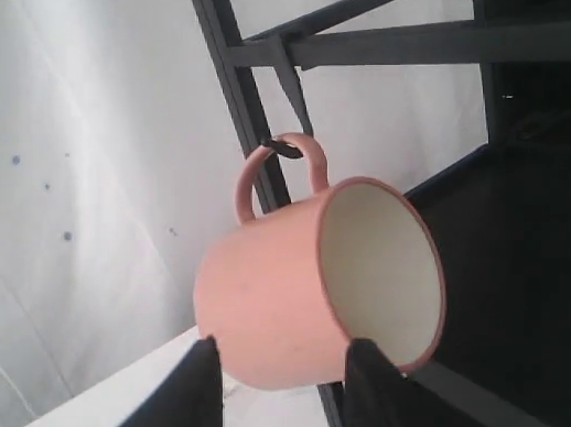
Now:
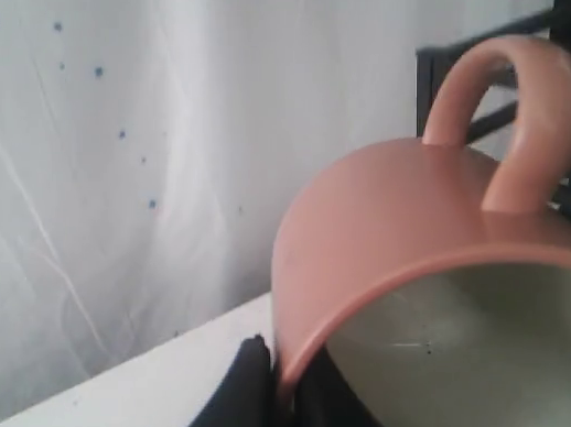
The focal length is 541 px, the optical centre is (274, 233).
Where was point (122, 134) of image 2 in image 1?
[16, 160]
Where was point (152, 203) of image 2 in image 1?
[67, 234]
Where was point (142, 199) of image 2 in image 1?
[54, 231]
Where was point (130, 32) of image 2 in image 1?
[3, 44]
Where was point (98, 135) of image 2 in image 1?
out of view
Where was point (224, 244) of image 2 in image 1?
[161, 275]
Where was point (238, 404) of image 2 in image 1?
on the gripper
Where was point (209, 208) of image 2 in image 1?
[136, 235]
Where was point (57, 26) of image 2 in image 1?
out of view
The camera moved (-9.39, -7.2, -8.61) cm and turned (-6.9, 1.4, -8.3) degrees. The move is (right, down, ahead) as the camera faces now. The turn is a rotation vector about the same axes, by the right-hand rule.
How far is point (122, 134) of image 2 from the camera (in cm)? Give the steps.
Match in image 1: (16, 160)
Lens distortion: small
Corrected for the turn = (16, 160) rotated by (6.9, -1.4, 8.3) degrees = (11, 52)
Disparity in x = 11 - 122 = -111 px
Pixels from centre = 11 - 274 = -263 px
Depth = (focal length * move right - pixels from centre * move ahead) / disparity = (541 * (-9.39) - (-263) * (-8.61)) / (-111) = (-5079.99 - 2264.43) / (-111) = -7344.42 / (-111) = 66.2 cm
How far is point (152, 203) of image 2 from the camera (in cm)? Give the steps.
Match in image 1: (67, 234)
Lens distortion: small
Corrected for the turn = (67, 234) rotated by (6.9, -1.4, 8.3) degrees = (56, 137)
Disparity in x = 56 - 152 = -96 px
Pixels from centre = 56 - 274 = -218 px
Depth = (focal length * move right - pixels from centre * move ahead) / disparity = (541 * (-9.39) - (-218) * (-8.61)) / (-96) = (-5079.99 - 1876.98) / (-96) = -6956.97 / (-96) = 72.5 cm
